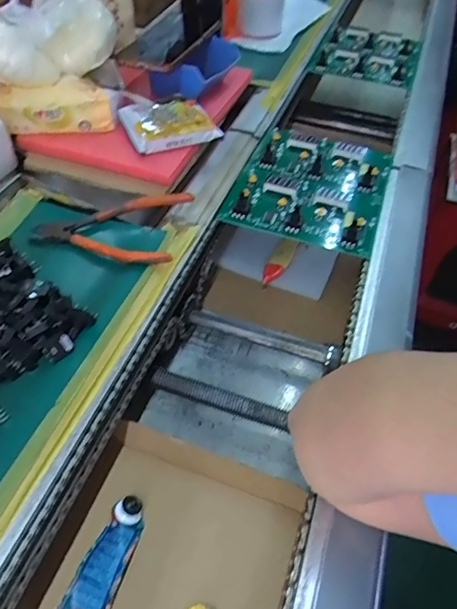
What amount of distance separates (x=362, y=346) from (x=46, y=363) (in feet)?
0.848

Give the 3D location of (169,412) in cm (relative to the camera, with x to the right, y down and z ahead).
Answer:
(-6.0, 11.0, 47.4)

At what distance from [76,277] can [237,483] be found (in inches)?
9.62

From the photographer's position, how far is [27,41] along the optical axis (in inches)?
19.51

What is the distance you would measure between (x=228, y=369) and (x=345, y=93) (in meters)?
0.619

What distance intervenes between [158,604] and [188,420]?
6.14 inches

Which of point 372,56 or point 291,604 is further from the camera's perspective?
point 372,56

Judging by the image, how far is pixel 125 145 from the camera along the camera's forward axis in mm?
536

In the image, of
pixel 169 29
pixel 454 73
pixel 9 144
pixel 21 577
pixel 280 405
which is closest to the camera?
pixel 21 577

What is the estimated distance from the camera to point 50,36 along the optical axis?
50.0cm

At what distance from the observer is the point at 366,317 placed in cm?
41.3

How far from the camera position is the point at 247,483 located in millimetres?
405

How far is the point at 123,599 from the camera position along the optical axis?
0.375 m

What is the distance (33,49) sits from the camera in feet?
1.643

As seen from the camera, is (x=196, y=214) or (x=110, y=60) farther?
(x=110, y=60)

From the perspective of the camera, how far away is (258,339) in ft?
1.621

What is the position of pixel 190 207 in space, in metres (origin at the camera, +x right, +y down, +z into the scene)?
(-0.041, -0.106, 0.508)

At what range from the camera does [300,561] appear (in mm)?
292

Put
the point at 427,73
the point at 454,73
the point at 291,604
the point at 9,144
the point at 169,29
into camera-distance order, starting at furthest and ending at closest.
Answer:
1. the point at 454,73
2. the point at 169,29
3. the point at 427,73
4. the point at 9,144
5. the point at 291,604

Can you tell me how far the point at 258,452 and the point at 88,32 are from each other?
0.482 metres

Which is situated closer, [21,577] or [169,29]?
[21,577]

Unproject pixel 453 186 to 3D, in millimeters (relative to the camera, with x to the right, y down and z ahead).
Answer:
(516, -270, 1068)

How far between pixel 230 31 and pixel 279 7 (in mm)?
95
